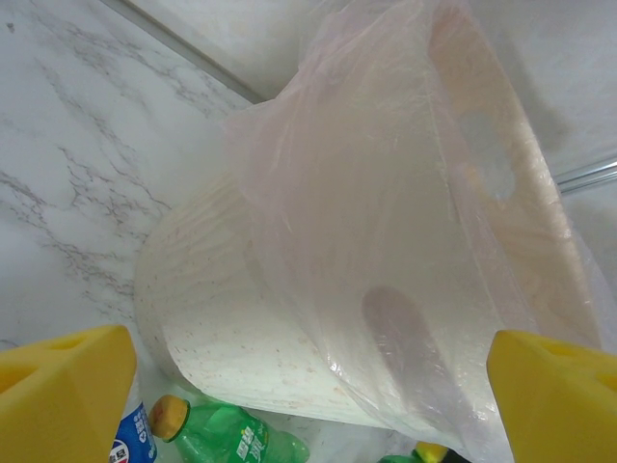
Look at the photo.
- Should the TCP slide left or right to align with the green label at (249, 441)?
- left
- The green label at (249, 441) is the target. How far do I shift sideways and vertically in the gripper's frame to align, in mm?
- left: 51 millimeters, down: 232 millimeters
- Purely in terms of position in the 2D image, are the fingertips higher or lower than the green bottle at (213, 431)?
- higher
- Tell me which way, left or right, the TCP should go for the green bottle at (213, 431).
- left
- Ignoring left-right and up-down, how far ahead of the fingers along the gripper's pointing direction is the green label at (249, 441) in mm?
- approximately 115 millimeters
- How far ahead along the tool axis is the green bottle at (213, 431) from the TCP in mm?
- approximately 115 millimeters
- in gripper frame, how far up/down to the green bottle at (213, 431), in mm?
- down: 221 millimeters
